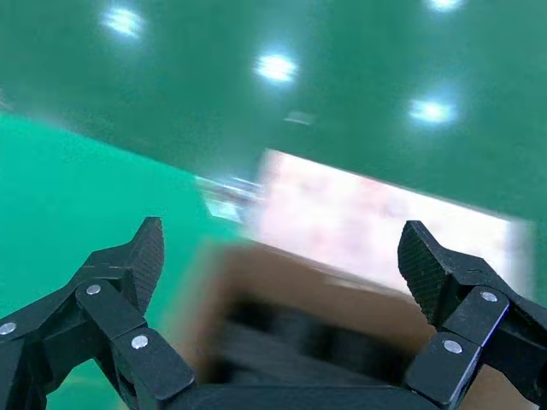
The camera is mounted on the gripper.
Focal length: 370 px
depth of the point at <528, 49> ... 27.8 inches
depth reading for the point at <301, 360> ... 18.9 inches
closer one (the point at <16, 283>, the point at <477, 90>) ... the point at <16, 283>
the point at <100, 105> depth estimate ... 25.1 inches
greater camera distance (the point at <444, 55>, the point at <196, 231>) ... the point at <444, 55>
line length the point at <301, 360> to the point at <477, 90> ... 21.8 inches
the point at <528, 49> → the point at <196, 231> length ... 27.2 inches
